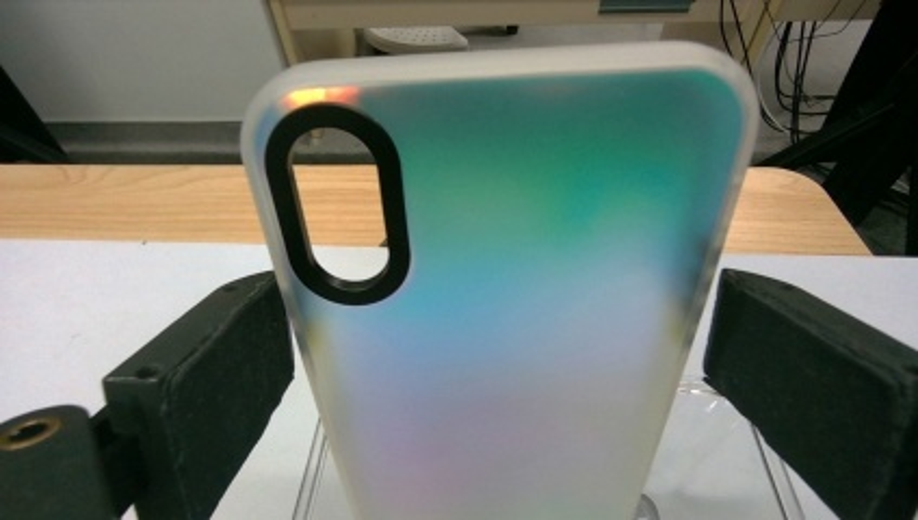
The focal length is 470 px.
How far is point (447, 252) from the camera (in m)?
0.08
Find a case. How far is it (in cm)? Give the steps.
Position in the image: (499, 293)
Edge pixels: (278, 280), (711, 280)
Size in pixels = 711 - 278 = 433 px
Physical size ~ 6.4 cm
Depth = focal length * physical size / size in pixels = 470 * 6.4 / 433 = 6.9 cm
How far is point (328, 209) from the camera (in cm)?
29.8
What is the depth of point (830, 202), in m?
0.28
